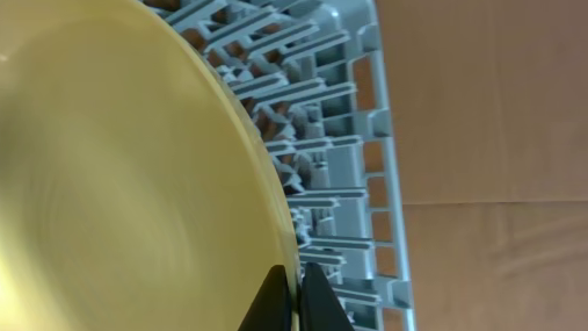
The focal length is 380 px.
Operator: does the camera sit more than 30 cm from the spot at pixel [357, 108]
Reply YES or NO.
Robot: YES.
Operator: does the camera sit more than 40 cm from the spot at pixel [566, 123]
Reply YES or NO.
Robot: YES.
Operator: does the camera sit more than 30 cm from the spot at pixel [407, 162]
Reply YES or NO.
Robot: YES.
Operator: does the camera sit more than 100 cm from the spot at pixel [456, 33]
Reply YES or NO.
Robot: NO.
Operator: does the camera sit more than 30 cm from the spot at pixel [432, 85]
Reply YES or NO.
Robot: YES.
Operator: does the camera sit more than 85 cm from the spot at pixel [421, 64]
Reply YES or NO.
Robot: NO.
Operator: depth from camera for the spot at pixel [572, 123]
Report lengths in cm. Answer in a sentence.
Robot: The camera depth at the spot at pixel [572, 123] is 48.4 cm.
